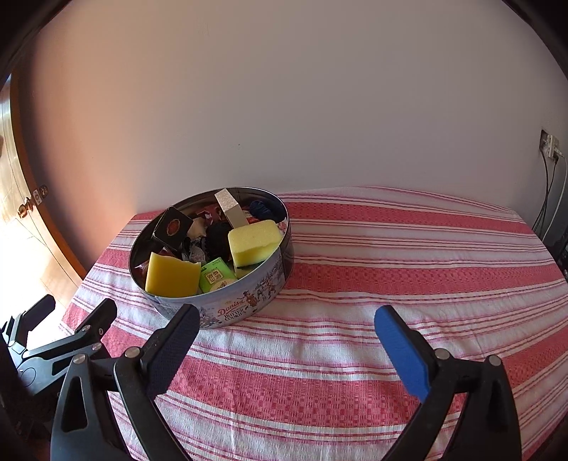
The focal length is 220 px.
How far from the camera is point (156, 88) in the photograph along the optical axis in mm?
308

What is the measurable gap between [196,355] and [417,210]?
47.9cm

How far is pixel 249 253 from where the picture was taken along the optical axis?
0.855 feet

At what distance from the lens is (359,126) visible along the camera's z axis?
361 millimetres

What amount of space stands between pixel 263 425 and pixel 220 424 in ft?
0.144

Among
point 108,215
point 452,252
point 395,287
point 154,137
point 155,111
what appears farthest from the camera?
point 108,215

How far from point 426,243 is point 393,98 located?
0.924 ft

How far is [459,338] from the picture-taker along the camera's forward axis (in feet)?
0.624

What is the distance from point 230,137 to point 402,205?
387 mm

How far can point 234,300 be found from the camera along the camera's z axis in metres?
0.229

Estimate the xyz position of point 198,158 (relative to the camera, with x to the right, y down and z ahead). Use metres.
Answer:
(-0.190, -0.186, 0.422)

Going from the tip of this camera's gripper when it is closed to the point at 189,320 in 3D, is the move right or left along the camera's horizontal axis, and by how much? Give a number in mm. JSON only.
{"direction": "left", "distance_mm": 49}

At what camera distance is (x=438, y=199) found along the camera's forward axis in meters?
0.415

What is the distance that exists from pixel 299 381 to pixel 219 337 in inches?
4.24

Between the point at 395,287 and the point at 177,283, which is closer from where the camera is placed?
the point at 177,283

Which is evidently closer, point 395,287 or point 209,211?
point 395,287

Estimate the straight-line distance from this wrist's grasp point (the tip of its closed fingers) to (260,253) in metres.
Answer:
0.140

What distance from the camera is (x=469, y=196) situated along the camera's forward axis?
0.420 metres

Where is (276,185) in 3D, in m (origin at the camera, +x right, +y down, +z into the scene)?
(-0.021, -0.127, 0.459)

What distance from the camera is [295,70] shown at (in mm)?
299

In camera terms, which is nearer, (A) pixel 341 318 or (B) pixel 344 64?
(A) pixel 341 318

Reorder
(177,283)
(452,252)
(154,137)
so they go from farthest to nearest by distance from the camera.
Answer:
(154,137)
(452,252)
(177,283)

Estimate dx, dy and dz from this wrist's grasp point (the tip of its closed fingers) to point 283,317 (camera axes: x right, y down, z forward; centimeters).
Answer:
(-0.4, 5.3, 12.7)

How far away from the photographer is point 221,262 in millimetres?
295

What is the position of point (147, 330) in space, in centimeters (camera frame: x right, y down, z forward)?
(-19.5, 12.1, 24.3)

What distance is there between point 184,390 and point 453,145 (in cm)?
64.7

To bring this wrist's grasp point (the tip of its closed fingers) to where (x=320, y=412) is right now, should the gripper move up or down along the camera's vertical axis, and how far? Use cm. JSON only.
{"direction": "down", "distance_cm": 12.8}
